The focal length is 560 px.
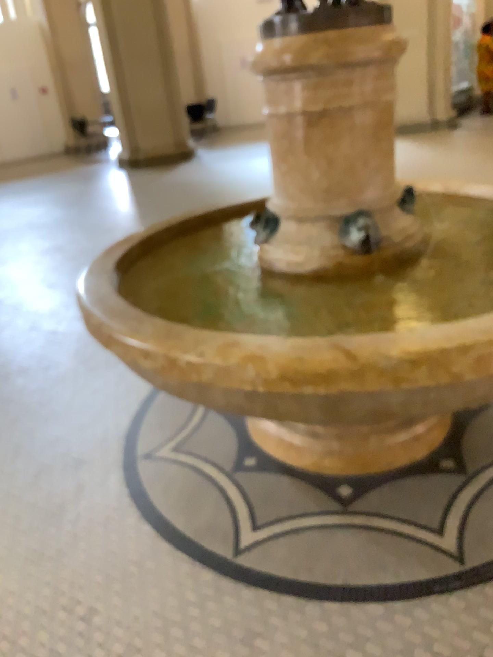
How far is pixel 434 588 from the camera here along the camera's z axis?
1629mm

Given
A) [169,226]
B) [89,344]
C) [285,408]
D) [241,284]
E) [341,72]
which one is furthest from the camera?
[89,344]

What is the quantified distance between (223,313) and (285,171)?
1.86ft

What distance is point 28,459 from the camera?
8.04 feet

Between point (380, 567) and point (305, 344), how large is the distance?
0.83 meters

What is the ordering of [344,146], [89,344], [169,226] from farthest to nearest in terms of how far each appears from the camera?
[89,344] → [169,226] → [344,146]

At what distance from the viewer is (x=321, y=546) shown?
1817mm

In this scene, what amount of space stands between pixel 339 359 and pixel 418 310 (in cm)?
58

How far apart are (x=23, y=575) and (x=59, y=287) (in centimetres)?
301

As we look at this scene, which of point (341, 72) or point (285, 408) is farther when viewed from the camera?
point (341, 72)

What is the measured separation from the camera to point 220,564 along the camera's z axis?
180 centimetres

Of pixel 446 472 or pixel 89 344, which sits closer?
pixel 446 472

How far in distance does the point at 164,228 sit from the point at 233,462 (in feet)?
3.73

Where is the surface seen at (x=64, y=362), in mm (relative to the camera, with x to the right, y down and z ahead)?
(-1083, 209, 3307)

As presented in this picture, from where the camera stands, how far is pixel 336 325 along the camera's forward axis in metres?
1.81

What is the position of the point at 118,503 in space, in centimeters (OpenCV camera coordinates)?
(-49, 67, 213)

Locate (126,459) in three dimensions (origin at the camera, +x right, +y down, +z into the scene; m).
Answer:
(-0.51, 0.56, 2.37)

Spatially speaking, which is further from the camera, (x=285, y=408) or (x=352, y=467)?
(x=352, y=467)

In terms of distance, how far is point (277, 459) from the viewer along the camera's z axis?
222cm

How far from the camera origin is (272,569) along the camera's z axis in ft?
5.77

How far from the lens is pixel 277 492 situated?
2076mm

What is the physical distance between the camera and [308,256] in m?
1.94

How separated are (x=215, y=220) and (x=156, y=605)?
1.82 metres
